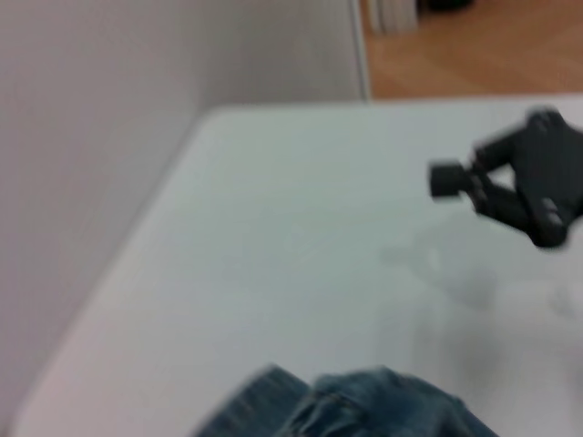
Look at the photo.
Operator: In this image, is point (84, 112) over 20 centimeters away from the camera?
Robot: yes
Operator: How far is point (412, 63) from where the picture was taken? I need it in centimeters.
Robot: 185.0 centimeters.
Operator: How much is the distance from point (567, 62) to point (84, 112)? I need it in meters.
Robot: The distance is about 1.616 meters.
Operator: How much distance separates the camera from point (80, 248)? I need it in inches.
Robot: About 18.9 inches from the camera.
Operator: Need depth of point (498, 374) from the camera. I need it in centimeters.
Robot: Estimated at 34.7 centimeters.
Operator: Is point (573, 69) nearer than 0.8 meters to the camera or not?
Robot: no
